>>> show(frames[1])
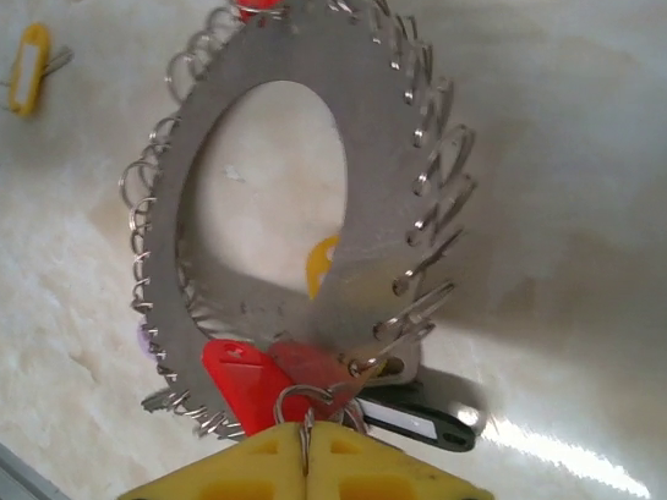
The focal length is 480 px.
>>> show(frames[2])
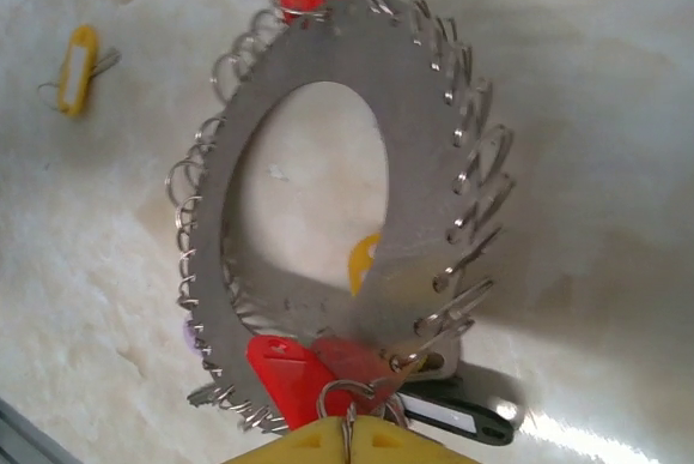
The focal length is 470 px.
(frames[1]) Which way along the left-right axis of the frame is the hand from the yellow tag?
right
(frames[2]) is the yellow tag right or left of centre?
left
